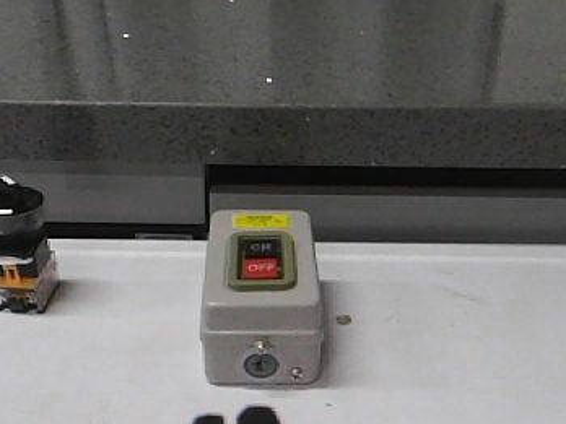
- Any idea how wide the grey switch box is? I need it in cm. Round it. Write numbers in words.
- five centimetres
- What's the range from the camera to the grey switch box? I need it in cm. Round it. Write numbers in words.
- thirty-seven centimetres
